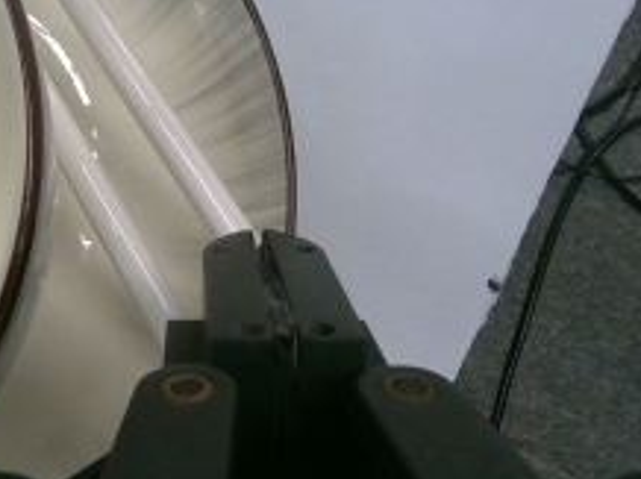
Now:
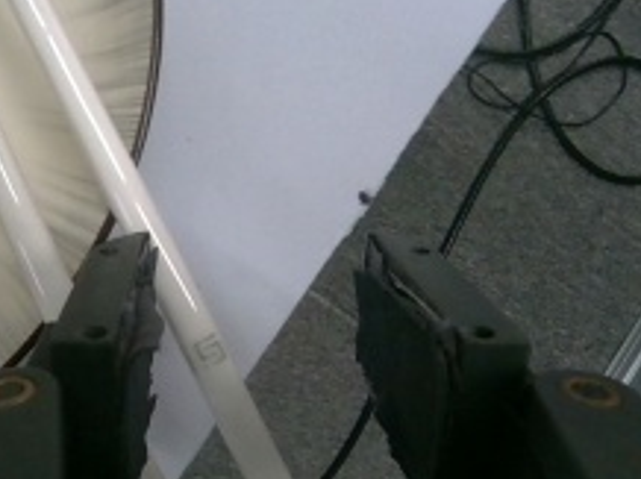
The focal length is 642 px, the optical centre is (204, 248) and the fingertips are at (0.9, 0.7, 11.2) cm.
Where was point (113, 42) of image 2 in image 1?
[243, 168]
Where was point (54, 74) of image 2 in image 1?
[204, 208]
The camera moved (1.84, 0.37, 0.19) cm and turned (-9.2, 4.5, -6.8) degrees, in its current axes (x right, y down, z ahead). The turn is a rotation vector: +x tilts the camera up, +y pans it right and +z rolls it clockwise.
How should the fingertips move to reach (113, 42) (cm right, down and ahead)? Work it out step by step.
Same point in image 1: (243, 168)
Lens distortion: small
With the camera's turn undone = (243, 168) rotated by (9.2, -4.5, 6.8) degrees = (209, 63)
Parallax in x = 209 − 113 = 96 px
Pixels from centre = 209 − 204 = 5 px
Depth = (focal length × move right − pixels from centre × move ahead) / parallax = (642 × 1.84 − 5 × 0.19) / 96 = (1181.28 − 0.95) / 96 = 1180.33 / 96 = 12.3 cm
Right of the camera = (x − centre x) × depth / focal length = (113 − 204) × 12.3 / 642 = -1.7 cm
Down from the camera = (y − centre y) × depth / focal length = (42 − 248) × 12.3 / 642 = -3.9 cm
From the fingertips = (right, down, depth) − fingertips = (-1.7, -3.9, 12.3) − (0.9, 0.7, 11.2) = (-2.6, -4.6, 1.1) cm
If I closed now, would that point be between the fingertips? no
